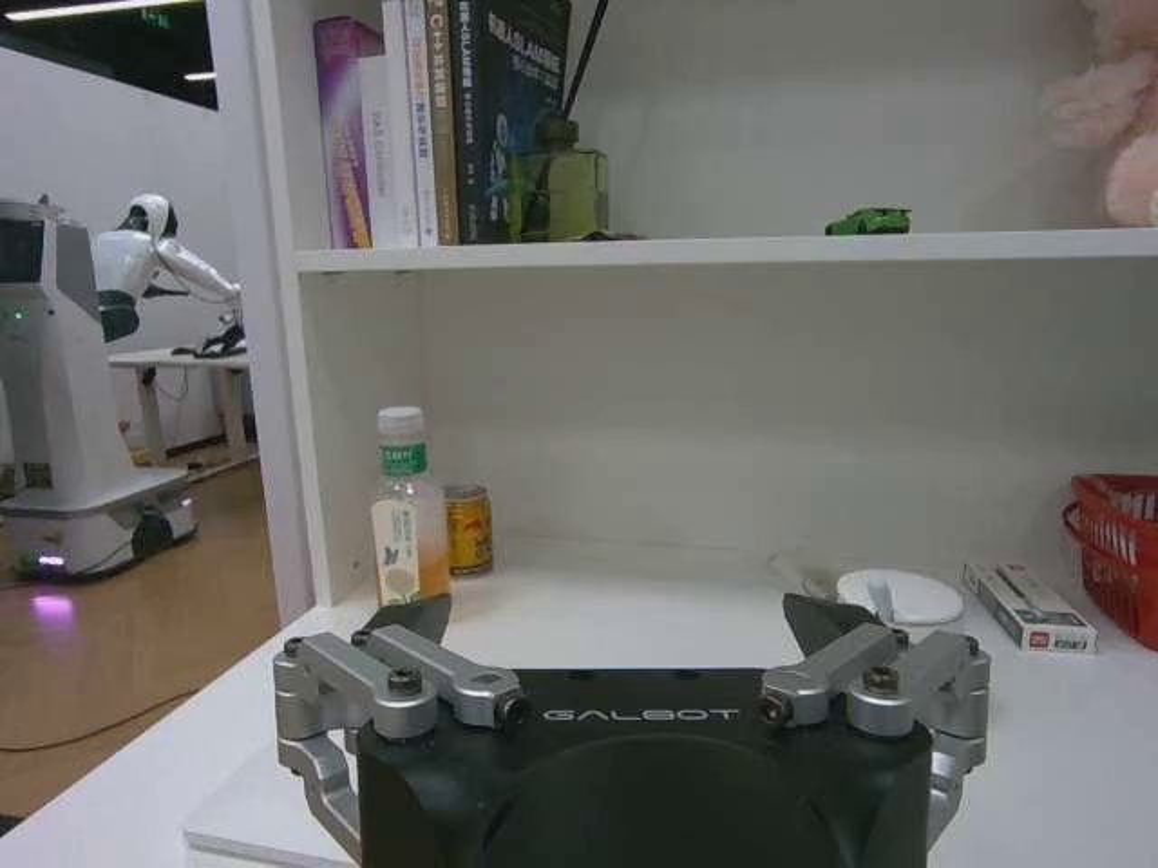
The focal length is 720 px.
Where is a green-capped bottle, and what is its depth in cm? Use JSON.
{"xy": [408, 525], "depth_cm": 63.6}
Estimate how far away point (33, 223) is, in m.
2.335
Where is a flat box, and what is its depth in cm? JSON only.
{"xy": [1026, 606], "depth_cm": 63.8}
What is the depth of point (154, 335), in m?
3.986
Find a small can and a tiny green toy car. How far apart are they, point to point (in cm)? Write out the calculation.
Small can: at (467, 528), depth ≈ 75.6 cm
Tiny green toy car: at (867, 221), depth ≈ 56.7 cm
Gap across the image ≈ 44.0 cm
Depth gap = 75.6 - 56.7 = 18.9 cm
Total distance = √(gap across the image² + depth gap²) = √(44.0² + 18.9²) = 47.9 cm
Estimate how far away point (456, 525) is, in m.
0.754
